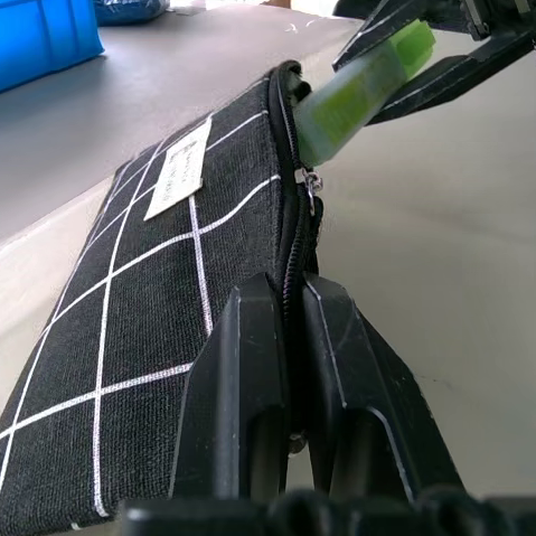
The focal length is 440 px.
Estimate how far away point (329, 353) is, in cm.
6.7
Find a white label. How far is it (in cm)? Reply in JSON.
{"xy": [181, 175], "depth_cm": 17.1}
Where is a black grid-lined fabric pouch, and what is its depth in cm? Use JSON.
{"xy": [82, 441], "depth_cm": 11.4}
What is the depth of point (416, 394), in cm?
6.4
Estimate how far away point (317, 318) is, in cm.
7.4
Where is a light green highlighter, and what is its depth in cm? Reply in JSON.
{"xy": [338, 110], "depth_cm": 18.3}
